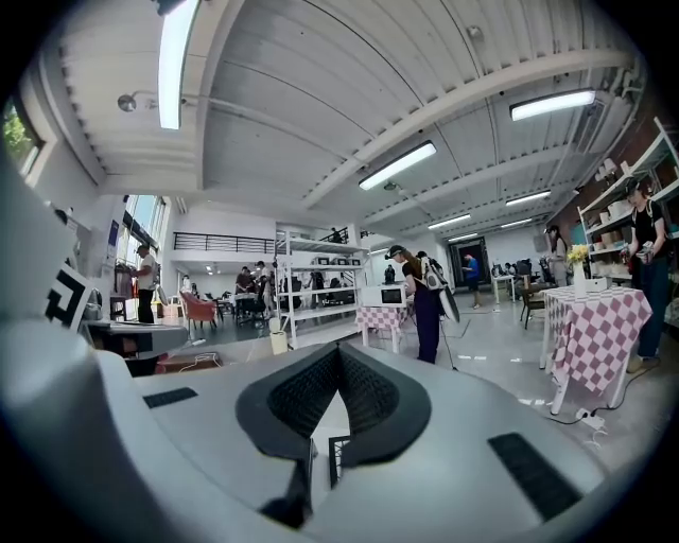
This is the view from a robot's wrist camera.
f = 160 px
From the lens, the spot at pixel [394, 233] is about five hundred seven centimetres away.
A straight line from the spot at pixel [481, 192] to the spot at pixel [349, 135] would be three hundred forty-three centimetres long.
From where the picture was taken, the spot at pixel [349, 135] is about one hundred sixty-eight centimetres away.
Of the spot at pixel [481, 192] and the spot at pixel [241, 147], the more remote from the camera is the spot at pixel [481, 192].
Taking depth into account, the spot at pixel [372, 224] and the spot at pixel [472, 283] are three hundred thirty-five centimetres apart.
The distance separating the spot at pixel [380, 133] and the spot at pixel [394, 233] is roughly three hundred seventy centimetres.
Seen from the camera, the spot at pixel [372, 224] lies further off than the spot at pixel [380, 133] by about two hundred eighty-three centimetres.
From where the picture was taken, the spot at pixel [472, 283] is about three hundred seventy-six centimetres away.
